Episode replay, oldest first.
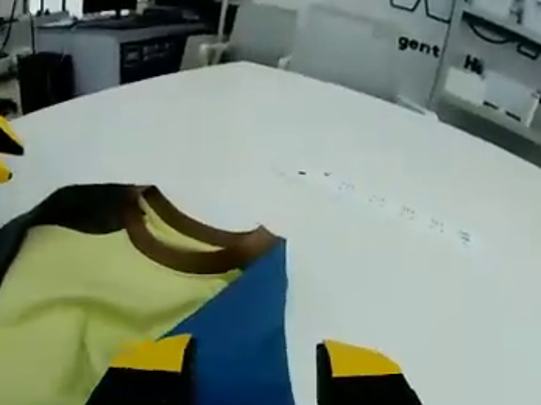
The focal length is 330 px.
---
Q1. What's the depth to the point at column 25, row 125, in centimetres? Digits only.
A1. 43.8

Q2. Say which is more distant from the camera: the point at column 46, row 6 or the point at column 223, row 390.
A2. point at column 46, row 6

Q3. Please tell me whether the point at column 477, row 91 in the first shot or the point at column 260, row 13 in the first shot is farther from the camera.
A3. point at column 260, row 13 in the first shot

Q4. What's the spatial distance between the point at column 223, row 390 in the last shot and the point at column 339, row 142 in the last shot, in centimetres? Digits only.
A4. 46.2

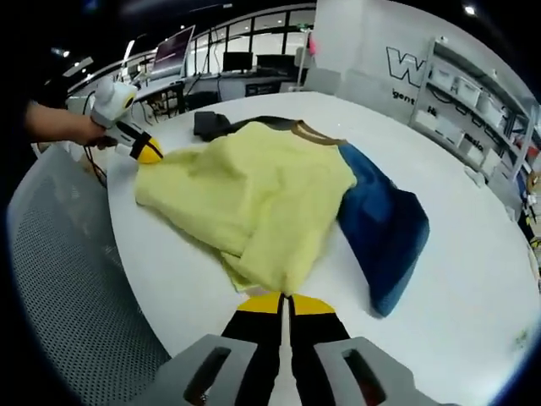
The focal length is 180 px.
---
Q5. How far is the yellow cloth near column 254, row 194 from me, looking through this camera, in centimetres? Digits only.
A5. 19.4

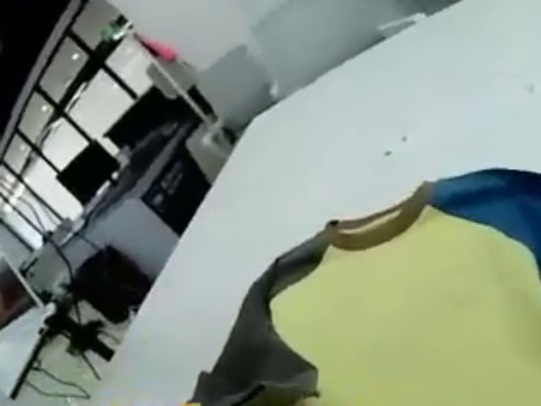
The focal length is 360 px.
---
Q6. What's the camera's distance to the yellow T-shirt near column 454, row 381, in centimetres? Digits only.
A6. 20.5

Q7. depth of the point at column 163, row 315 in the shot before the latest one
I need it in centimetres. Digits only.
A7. 11.4

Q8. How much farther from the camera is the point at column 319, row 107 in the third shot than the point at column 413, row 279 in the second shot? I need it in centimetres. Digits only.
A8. 68.8

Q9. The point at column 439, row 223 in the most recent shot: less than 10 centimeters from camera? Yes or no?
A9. no

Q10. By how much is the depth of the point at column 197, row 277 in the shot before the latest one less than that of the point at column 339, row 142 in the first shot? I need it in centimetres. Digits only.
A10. 40.2

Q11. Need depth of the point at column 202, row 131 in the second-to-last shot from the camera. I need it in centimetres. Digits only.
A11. 32.4

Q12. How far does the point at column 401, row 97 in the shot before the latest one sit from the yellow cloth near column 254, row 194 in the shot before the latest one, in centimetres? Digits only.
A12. 272.4

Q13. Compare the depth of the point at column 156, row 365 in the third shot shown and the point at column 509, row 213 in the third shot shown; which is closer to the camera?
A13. point at column 509, row 213 in the third shot shown

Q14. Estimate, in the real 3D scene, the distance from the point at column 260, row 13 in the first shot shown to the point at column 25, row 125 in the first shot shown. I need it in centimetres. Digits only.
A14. 217.2

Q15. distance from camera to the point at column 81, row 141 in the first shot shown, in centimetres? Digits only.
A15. 41.6

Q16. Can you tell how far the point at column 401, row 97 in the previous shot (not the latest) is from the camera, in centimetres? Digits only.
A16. 165.8

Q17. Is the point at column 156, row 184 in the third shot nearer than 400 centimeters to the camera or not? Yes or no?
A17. yes

